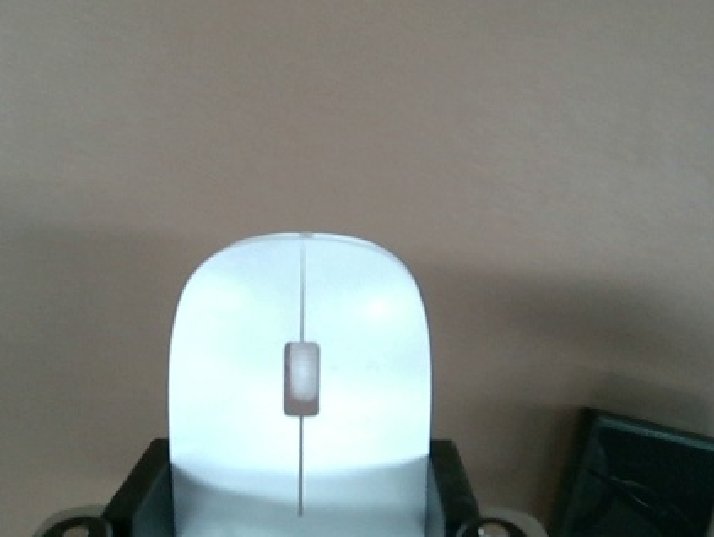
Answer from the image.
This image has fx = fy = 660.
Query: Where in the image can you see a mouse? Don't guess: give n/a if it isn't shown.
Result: column 301, row 392
